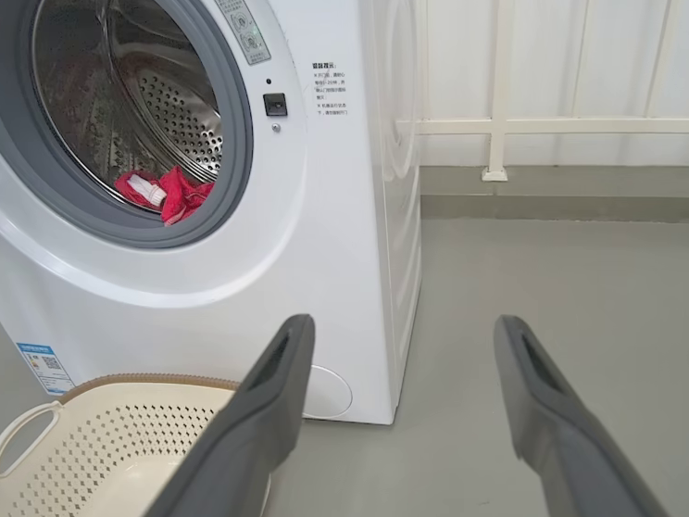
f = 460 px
<question>Compute the depth of pixel (180, 428) in camera coordinates.
(1) 67.1 cm
(2) 235.4 cm
(3) 35.8 cm
(4) 125.6 cm</question>
<answer>1</answer>
<question>If you measured straight from the white railing located at (630, 124) to the basket located at (104, 440) with a ruler, what would you get?
(1) 1209.6 cm
(2) 592.8 cm
(3) 290.5 cm
(4) 142.3 cm</question>
<answer>4</answer>
<question>From where the camera sits, does pixel (499, 157) lie nearer than the basket located at (104, 440)?
(1) No
(2) Yes</question>
<answer>1</answer>
<question>Which one is farther, camera-wise: the white railing located at (630, 124) or pixel (29, 460)?
(1) the white railing located at (630, 124)
(2) pixel (29, 460)</question>
<answer>1</answer>
<question>Give the depth of pixel (390, 466) relative to the camera.
(1) 63.0 cm
(2) 15.4 cm
(3) 127.5 cm
(4) 31.1 cm</question>
<answer>1</answer>
